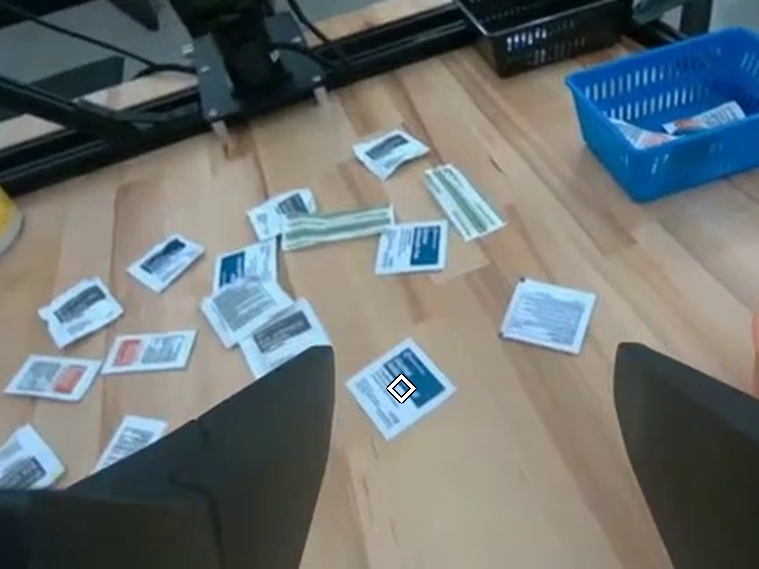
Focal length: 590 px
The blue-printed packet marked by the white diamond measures 5 cm across.
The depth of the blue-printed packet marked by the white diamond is 35 cm.
